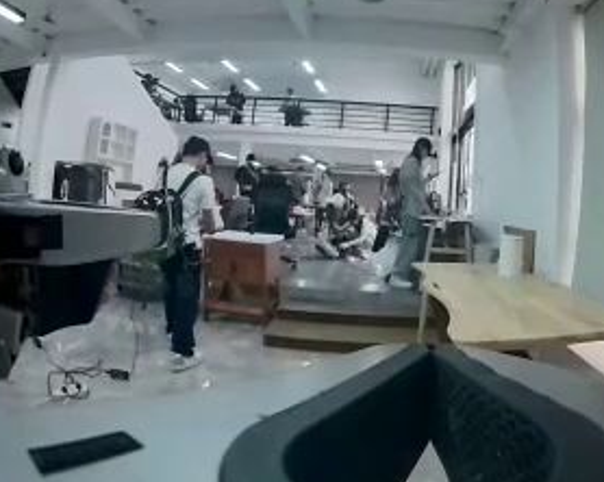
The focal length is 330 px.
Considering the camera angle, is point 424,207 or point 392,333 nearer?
point 392,333

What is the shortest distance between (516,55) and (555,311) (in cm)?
235.9

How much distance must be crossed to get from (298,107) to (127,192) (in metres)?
3.389

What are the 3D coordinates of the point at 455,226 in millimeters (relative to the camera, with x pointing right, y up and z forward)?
(1529, 115, 3113)

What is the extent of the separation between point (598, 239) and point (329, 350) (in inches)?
80.47

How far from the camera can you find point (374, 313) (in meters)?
2.780

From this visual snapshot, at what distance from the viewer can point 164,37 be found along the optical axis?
3.356 m

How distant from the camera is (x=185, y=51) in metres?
3.347

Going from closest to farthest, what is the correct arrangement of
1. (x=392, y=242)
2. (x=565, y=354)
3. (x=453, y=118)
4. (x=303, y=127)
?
(x=565, y=354) → (x=392, y=242) → (x=453, y=118) → (x=303, y=127)

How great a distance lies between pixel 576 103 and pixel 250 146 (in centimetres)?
446.4

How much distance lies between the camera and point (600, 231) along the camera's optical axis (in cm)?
132.5

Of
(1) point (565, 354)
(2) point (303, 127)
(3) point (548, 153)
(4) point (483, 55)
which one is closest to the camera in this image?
(1) point (565, 354)

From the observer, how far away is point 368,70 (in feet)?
13.893

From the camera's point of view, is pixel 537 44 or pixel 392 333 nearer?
pixel 537 44

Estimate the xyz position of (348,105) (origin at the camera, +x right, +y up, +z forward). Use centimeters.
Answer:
(58.6, 192.8, 448.3)

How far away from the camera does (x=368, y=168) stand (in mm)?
4680

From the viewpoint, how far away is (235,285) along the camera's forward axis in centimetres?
325.6

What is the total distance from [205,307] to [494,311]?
2767 millimetres

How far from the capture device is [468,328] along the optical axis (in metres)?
0.977

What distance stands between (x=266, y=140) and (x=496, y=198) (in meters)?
3.446

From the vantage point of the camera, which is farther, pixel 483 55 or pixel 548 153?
pixel 483 55

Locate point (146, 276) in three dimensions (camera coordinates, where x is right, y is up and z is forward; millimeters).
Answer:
(-1582, -380, 3534)

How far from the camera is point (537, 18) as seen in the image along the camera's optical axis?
1.641 metres
